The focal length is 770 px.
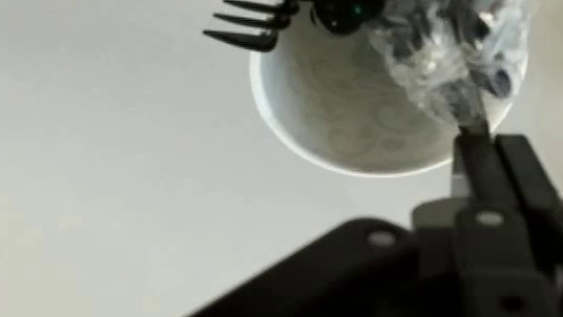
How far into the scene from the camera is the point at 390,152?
26.8 cm

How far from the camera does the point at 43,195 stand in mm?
431

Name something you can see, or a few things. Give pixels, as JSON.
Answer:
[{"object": "fork", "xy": [266, 14]}]

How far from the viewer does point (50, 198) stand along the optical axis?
1.416ft

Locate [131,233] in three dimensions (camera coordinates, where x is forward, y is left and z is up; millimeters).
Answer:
(449, 83, -42)

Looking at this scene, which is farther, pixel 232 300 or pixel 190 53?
pixel 190 53

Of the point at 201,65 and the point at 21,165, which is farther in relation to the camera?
the point at 21,165

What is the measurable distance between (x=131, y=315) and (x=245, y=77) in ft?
0.625

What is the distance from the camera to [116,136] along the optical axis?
1.329 ft

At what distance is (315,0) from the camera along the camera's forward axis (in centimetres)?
22.6

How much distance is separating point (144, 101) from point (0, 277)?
0.156 m

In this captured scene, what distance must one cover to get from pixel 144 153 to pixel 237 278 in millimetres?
106

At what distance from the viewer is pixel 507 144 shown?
159 millimetres

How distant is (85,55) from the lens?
0.374m

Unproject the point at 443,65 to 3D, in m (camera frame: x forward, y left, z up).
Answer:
(0.185, -0.040, 0.023)

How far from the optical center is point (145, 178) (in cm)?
42.3

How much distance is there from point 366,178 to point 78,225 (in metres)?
0.162

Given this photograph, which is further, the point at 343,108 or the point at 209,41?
the point at 209,41
